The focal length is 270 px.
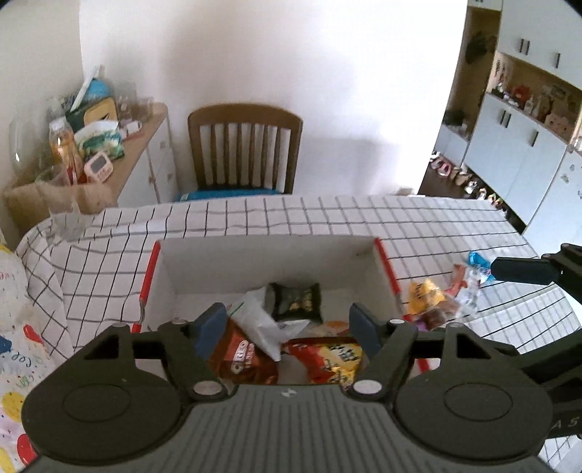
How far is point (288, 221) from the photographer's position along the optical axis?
0.48 meters

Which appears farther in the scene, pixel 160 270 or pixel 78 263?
pixel 78 263

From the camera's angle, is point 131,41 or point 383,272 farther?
point 131,41

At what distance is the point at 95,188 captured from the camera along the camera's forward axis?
0.44 meters

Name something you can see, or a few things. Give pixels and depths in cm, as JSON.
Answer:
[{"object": "wooden chair", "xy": [245, 150], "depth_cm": 103.1}, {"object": "white cardboard box", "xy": [264, 262], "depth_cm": 33.3}, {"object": "white bag", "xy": [260, 322], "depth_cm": 26.1}, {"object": "blue wrapper", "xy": [478, 260], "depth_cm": 39.4}, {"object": "red-yellow bag", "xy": [336, 359], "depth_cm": 24.9}, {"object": "black pack", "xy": [295, 301], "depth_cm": 33.4}]

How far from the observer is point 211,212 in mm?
488

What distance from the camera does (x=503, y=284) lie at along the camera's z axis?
0.41 meters

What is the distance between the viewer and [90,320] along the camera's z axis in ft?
1.00

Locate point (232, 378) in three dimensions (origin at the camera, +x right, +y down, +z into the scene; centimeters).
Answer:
(-5.6, 13.5, 24.5)

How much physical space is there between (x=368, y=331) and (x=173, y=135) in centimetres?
108.1

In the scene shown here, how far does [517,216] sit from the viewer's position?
5.423 feet

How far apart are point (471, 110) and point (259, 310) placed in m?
3.08

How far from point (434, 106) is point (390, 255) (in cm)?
101.9

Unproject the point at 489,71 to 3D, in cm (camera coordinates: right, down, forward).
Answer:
(183.7, -156.9, 158.9)

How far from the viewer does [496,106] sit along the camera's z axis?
1601mm

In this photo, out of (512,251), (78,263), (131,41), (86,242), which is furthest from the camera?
(131,41)

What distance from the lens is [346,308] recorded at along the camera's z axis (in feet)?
1.18

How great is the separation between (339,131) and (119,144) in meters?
0.85
